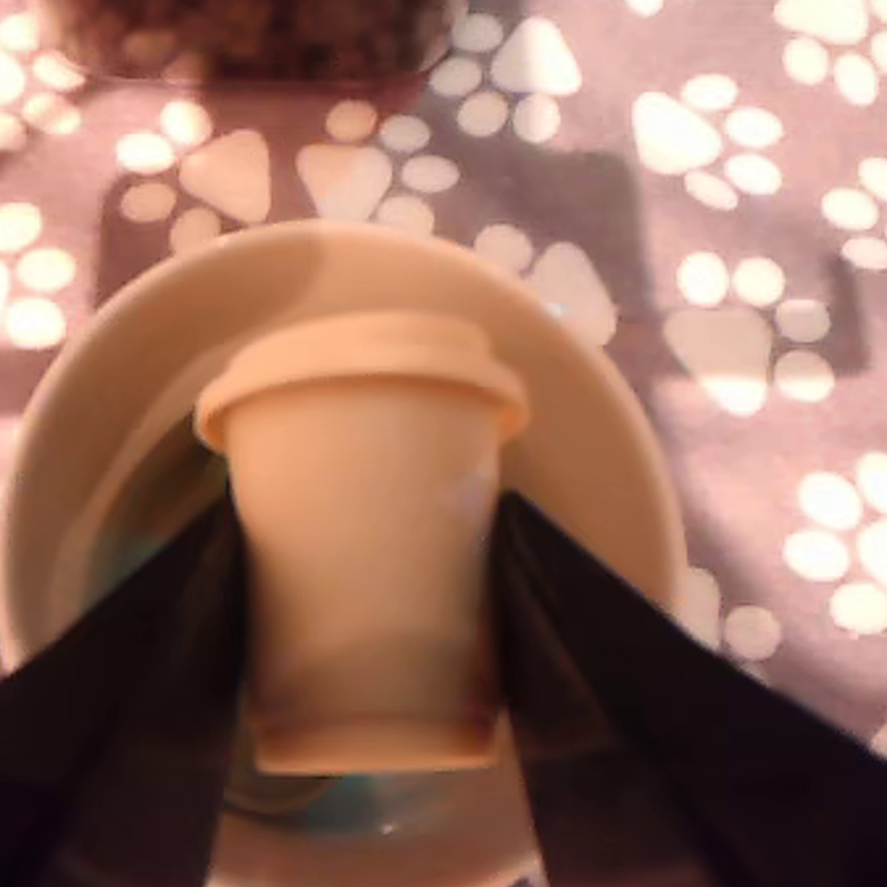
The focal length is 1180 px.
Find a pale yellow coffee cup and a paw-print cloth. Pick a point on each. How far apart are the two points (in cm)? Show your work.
Pale yellow coffee cup: at (356, 425), depth ≈ 11.5 cm
Paw-print cloth: at (790, 109), depth ≈ 25.5 cm
Gap in the image plane ≈ 11.0 cm
Depth gap = 25.5 - 11.5 = 14.0 cm
Total distance = √(gap in the image plane² + depth gap²) = √(11.0² + 14.0²) = 17.8 cm
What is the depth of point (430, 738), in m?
0.108
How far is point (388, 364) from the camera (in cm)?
11.4
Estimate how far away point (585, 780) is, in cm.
9.0
